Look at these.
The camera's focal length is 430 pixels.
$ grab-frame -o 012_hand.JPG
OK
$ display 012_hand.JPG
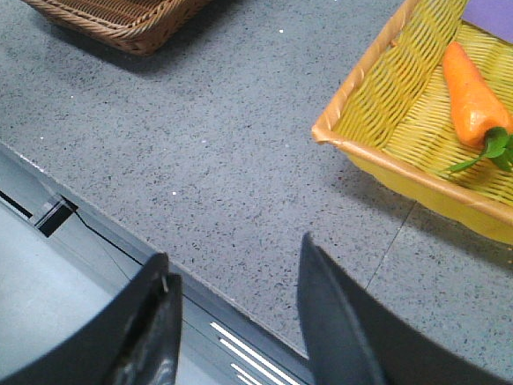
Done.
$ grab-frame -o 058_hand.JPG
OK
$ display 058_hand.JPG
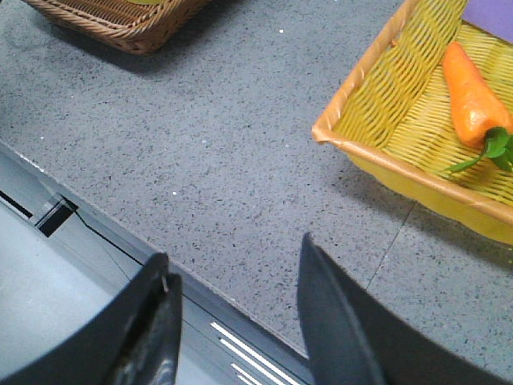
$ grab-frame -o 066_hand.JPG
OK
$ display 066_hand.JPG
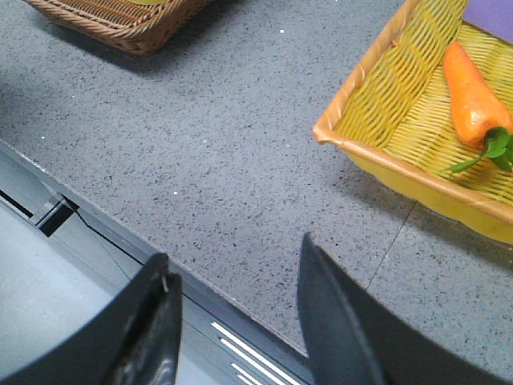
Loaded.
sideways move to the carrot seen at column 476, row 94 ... Right: 19.5 cm.
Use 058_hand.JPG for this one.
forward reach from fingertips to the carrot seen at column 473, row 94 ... 25.3 cm.
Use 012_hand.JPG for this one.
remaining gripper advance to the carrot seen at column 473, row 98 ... 24.9 cm.
